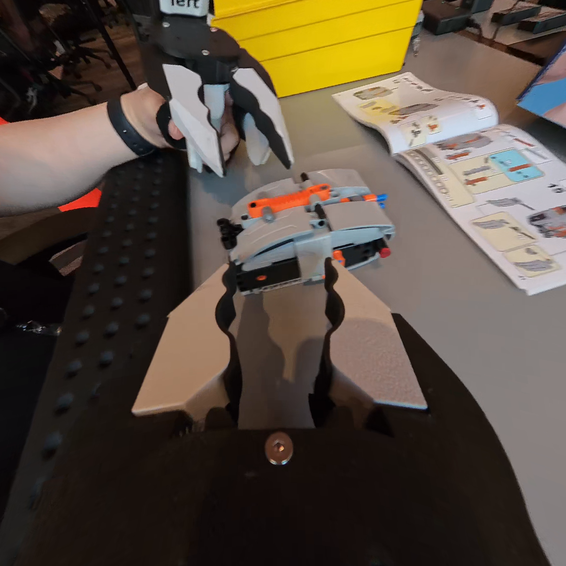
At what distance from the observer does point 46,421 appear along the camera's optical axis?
14.2cm

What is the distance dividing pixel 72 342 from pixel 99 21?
2999mm

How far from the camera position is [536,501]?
0.11 m

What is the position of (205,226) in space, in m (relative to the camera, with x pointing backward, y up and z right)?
(-0.247, 0.058, -0.080)

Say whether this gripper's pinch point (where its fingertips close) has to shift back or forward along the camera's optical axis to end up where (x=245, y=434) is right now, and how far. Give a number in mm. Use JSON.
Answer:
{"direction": "back", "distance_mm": 101}

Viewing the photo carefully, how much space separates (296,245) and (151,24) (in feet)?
0.73

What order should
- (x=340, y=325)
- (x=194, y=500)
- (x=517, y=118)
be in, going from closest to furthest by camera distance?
(x=194, y=500) → (x=340, y=325) → (x=517, y=118)

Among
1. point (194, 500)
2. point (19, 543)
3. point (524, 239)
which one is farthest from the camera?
point (524, 239)

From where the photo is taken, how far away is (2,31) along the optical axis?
1.84 metres

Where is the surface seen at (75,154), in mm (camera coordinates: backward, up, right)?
(-275, 149, -240)

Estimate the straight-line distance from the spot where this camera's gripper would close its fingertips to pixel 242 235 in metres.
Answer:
0.03

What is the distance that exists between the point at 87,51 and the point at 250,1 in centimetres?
438.3

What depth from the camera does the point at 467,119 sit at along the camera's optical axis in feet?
0.87

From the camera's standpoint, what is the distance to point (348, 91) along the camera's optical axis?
35.9 cm

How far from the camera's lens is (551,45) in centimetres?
34.9

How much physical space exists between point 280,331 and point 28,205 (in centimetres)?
35.9

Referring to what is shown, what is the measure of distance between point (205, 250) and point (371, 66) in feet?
1.28

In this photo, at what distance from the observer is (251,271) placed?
0.17m

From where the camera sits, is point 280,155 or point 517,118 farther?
point 517,118

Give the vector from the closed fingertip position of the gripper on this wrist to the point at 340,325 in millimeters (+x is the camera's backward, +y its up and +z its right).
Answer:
(67, -29, 22)

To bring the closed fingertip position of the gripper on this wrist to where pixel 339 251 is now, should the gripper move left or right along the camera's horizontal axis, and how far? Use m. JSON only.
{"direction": "right", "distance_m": 0.041}

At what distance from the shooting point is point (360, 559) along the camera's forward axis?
0.122ft

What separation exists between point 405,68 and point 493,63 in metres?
0.12

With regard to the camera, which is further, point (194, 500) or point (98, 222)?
point (98, 222)

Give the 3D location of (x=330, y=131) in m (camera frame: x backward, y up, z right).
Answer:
(-0.312, 0.200, 0.062)

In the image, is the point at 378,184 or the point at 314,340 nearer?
the point at 314,340

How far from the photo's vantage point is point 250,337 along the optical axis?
17.6cm
